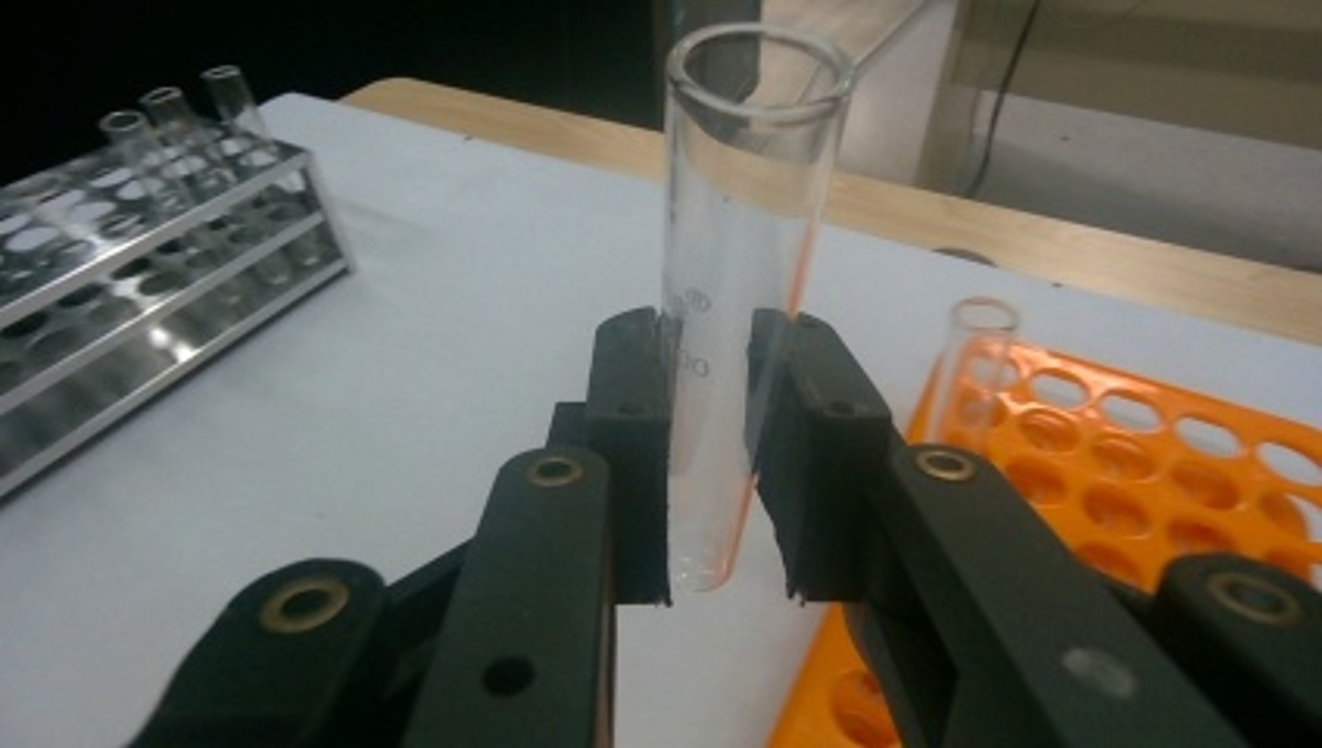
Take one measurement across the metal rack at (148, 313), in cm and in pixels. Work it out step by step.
Actual span ≈ 12.1 cm
Edge pixels: (50, 169), (186, 374)
Apparent span = √((186 − 50)² + (374 − 169)²) = 246 px
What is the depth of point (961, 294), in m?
0.349
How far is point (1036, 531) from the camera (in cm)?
6.4
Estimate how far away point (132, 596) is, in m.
0.244
